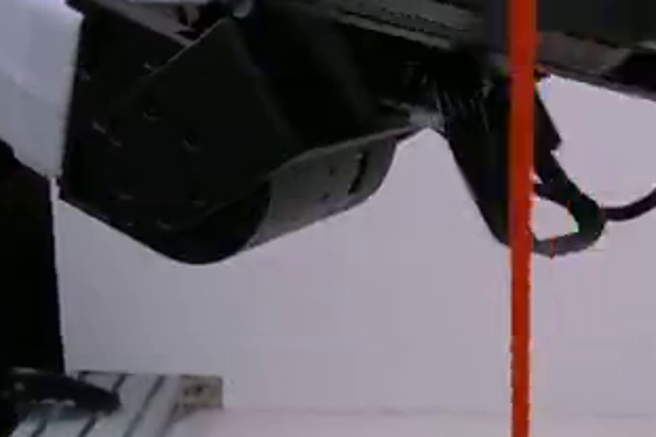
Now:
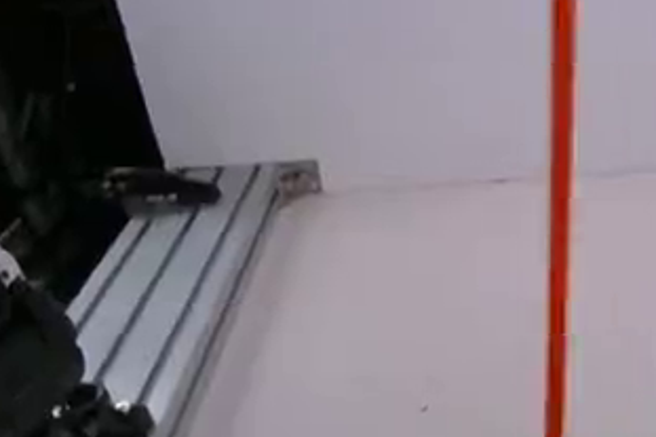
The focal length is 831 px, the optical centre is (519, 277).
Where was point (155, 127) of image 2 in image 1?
[62, 332]
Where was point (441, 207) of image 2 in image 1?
[340, 435]
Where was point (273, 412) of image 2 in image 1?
out of view
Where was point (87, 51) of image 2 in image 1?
out of view
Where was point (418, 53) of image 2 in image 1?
[337, 290]
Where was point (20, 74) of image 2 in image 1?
out of view
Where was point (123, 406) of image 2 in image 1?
out of view
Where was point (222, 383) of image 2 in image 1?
out of view
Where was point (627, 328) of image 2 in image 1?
out of view
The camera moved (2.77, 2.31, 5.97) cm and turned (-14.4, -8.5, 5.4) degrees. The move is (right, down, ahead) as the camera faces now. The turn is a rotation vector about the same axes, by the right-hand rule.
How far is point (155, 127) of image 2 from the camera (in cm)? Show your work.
In image 1: (62, 332)
Lens distortion: small
Corrected for the turn = (62, 332) rotated by (14.4, 8.5, -5.4) degrees = (206, 160)
Disparity in x = 206 − 155 = 51 px
Pixels from centre = 206 − 519 = -313 px
Depth = (focal length × move right − pixels from centre × move ahead) / disparity = (831 × 2.77 − (-313) × 5.97) / 51 = (2301.87 − (-1868.61)) / 51 = 4170.48 / 51 = 81.8 cm
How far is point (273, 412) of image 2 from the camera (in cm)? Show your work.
In image 1: out of view, so can't triangulate
Depth by eye ≈ 59.0 cm
